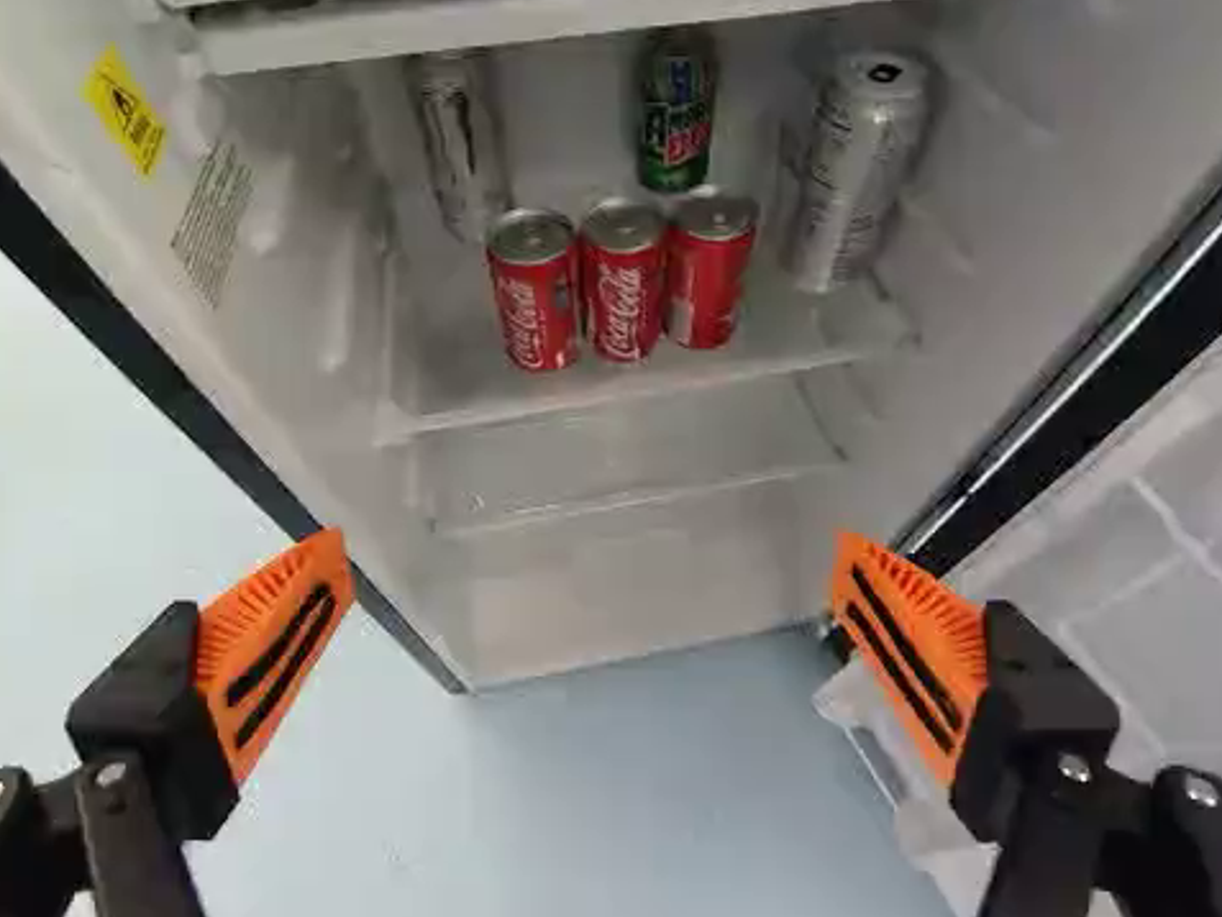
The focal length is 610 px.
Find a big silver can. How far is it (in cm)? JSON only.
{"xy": [862, 165], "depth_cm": 39.0}
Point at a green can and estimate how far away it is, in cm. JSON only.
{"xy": [677, 108], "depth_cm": 49.3}
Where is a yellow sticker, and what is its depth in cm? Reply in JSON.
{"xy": [124, 113], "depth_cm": 19.6}
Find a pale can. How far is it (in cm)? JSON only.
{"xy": [459, 144], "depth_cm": 45.5}
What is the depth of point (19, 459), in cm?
87.5
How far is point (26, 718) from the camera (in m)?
0.666
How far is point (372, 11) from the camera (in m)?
0.227
